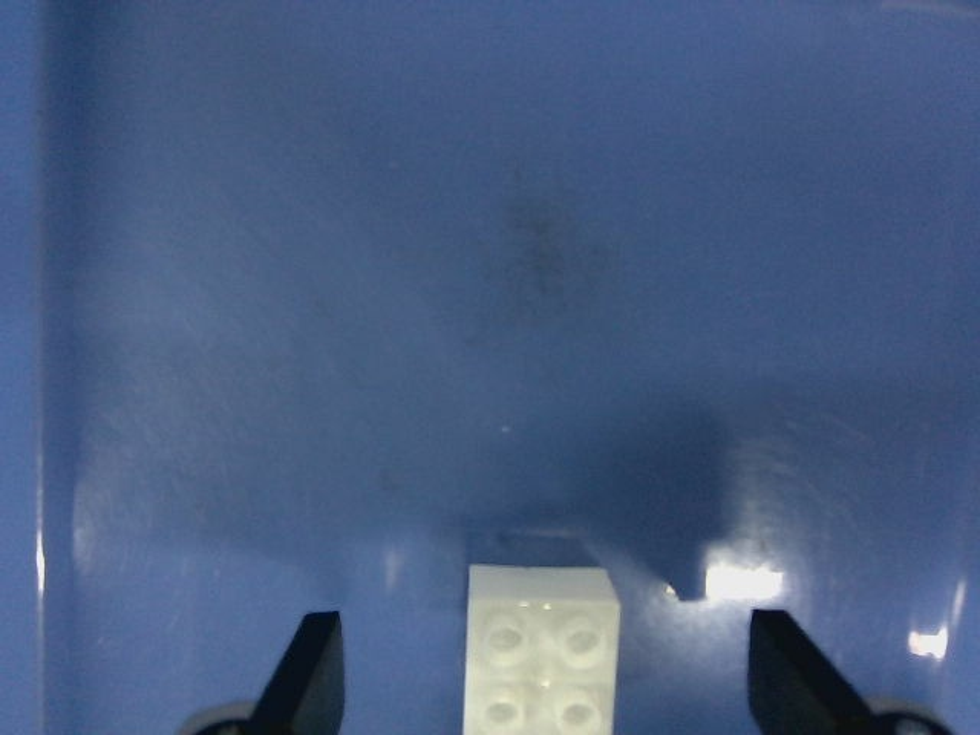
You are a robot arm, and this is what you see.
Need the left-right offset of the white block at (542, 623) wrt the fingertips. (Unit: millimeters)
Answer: left 1 millimeter
